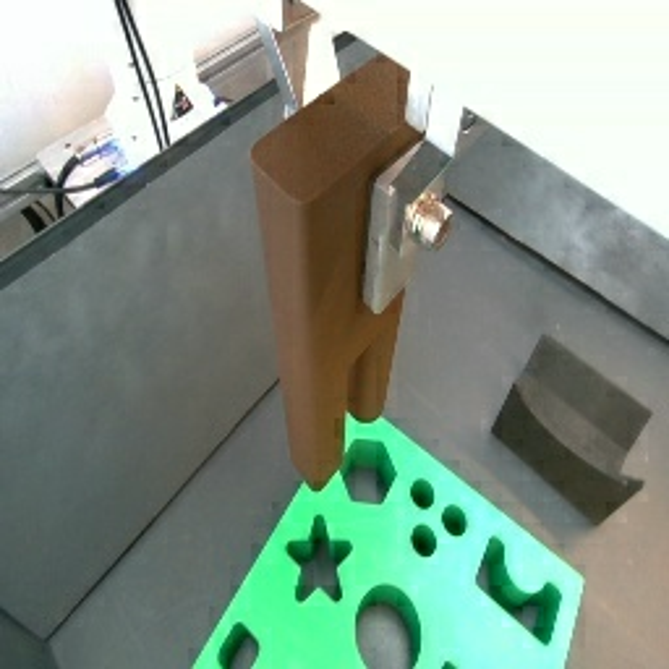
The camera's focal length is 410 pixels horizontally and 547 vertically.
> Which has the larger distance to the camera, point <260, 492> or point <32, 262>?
point <260, 492>
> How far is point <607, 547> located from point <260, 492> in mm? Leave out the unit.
345
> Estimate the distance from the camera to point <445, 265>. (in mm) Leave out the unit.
570
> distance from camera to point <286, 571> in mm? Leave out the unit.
341
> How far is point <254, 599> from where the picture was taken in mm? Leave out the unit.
331
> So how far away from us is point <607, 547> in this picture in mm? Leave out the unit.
394
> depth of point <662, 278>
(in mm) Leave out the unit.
498
